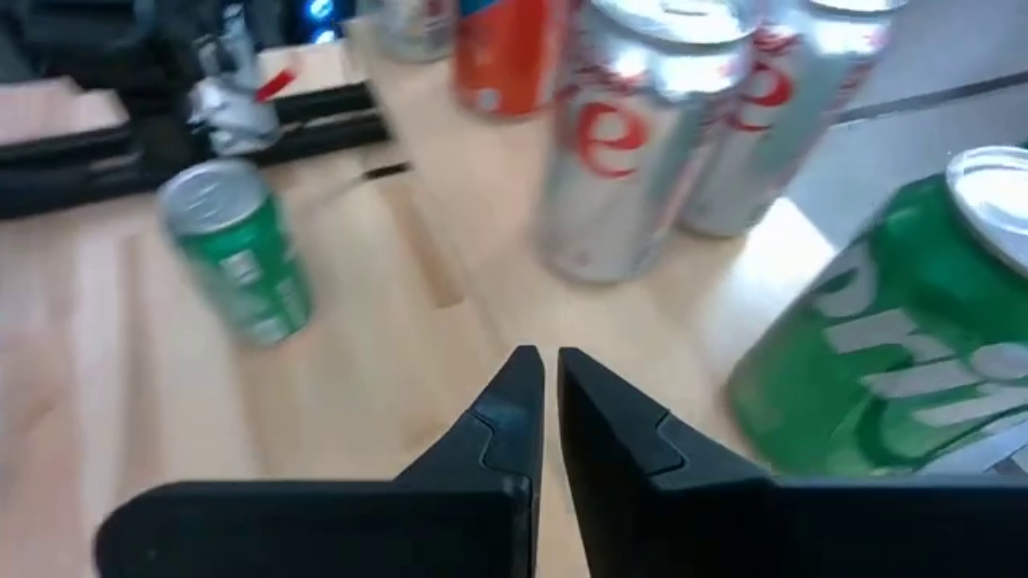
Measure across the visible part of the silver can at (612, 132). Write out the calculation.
Actual span ~ 5.9 cm
Edge pixels: (554, 124), (711, 147)
Span in pixels = sqrt((711 - 554)**2 + (147 - 124)**2) = 159 px
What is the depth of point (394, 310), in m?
0.401
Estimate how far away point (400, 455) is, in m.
0.338
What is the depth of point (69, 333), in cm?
36.4
